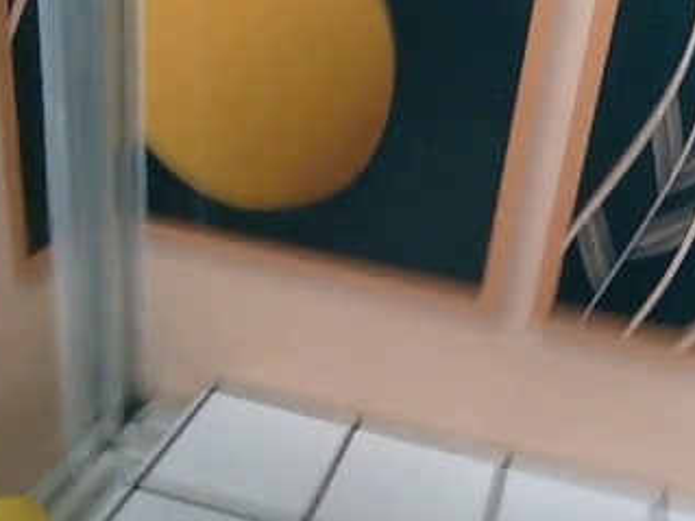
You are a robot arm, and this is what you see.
Now find how far the point at <218, 502> is from the point at <639, 42>. Answer in cm.
=> about 34.0cm
What's the distance to the point at <334, 173> from the camera position (cm)?
=> about 50.1cm
The point at <639, 42> closer than the point at <188, 376>?
=> yes
Distance of the point at <589, 206> relative to the point at <388, 493> (cm)?
=> about 20.7cm
does the point at <388, 493> sit further than 100cm away from the lens
=> no
What's the distance to the point at <221, 341> from the camera position (cm)?
=> about 57.9cm
what is distance of the point at <218, 502> to the camera
Answer in cm.
=> about 50.4cm
